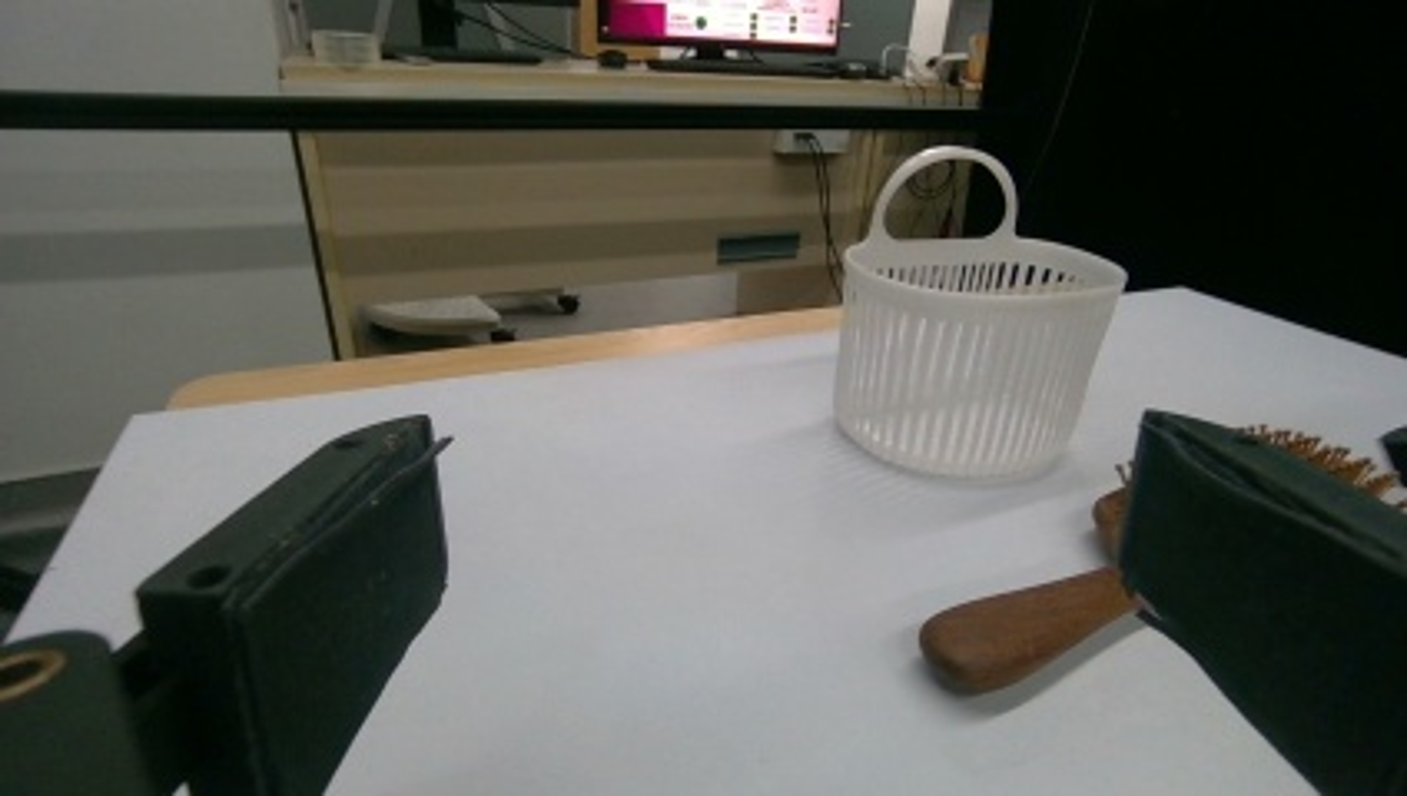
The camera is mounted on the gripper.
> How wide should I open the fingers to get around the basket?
12.0 cm.
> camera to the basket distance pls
30.0 cm.
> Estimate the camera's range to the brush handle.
23.1 cm.
